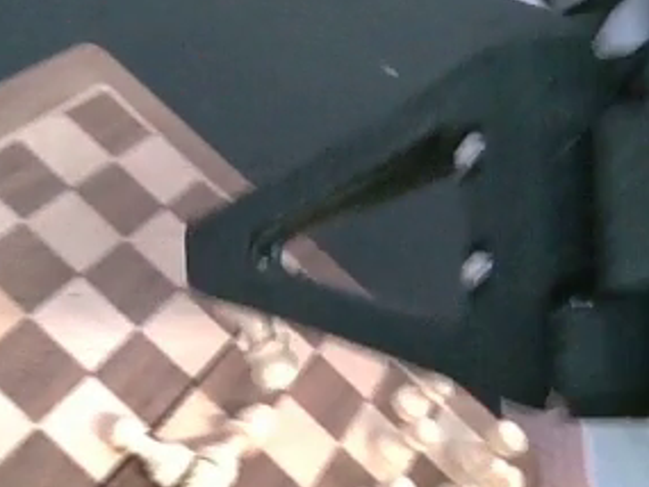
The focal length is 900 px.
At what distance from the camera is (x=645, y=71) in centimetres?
14.5

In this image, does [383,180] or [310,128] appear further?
[310,128]

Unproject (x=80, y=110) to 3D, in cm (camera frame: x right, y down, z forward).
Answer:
(-10.5, -5.7, 38.1)

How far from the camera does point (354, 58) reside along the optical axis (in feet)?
1.99

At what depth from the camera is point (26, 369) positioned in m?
0.29

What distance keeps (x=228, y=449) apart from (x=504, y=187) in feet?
0.56

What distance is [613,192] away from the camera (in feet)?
0.47

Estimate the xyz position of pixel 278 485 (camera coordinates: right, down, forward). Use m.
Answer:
(-0.017, 0.088, 0.321)

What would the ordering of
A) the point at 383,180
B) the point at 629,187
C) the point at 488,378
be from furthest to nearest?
the point at 383,180 > the point at 488,378 > the point at 629,187

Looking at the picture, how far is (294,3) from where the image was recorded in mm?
604

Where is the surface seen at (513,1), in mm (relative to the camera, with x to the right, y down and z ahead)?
(164, -214, 852)

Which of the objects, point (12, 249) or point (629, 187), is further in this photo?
point (12, 249)

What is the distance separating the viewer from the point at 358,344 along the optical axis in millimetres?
174

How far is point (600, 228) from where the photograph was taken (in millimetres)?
146

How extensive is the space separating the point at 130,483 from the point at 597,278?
7.30 inches

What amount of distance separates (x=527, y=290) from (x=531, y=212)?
13mm

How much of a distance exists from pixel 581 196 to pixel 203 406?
19.9 cm

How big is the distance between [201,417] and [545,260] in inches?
7.48

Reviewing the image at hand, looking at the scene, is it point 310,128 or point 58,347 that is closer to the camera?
point 58,347

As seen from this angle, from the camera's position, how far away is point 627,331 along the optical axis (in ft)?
0.47

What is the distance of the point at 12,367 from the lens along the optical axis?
28.3 cm

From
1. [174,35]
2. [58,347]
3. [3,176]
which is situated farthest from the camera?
[174,35]
